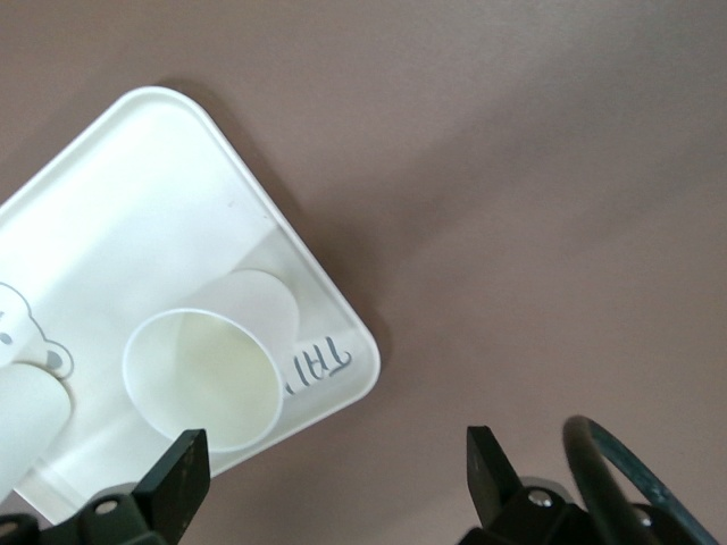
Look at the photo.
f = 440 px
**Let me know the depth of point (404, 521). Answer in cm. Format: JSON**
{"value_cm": 33.1}

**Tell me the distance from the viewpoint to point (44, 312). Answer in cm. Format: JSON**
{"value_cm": 29.2}

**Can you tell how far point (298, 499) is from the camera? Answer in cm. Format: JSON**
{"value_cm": 33.2}

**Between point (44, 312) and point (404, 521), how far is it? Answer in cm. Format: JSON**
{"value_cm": 29.6}

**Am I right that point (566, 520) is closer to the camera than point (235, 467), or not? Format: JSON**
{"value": true}

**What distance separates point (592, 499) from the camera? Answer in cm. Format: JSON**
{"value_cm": 9.5}

